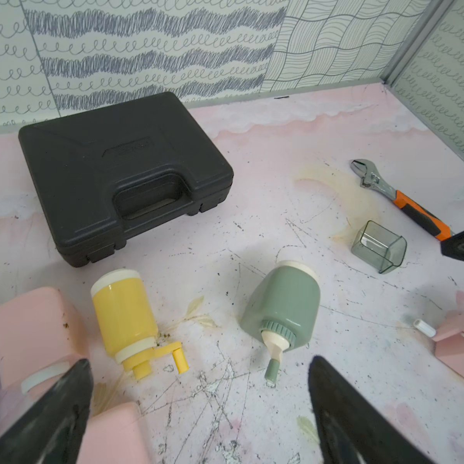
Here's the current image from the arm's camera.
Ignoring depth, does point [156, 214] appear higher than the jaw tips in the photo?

yes

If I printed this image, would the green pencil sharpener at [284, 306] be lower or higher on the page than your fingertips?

higher

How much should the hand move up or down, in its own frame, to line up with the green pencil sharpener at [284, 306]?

83 mm down

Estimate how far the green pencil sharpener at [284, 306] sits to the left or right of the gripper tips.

77 mm to the right

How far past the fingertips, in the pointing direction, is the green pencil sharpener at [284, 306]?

121 mm

